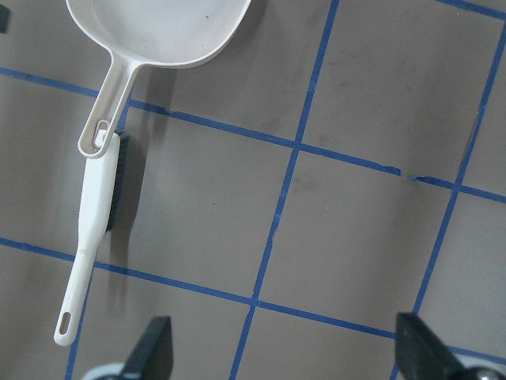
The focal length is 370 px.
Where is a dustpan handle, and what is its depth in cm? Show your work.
Pixel: (111, 99)
Opposite edges: (88, 158), (126, 60)
Size in the image = √((126 - 88)² + (158 - 60)²) = 105 px
True size ≈ 12.4 cm
Depth = focal length · true size / size in the image = 370 · 12.4 / 105 = 43.7 cm
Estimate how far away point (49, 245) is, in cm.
53.3
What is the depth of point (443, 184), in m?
0.53
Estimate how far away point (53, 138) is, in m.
0.51
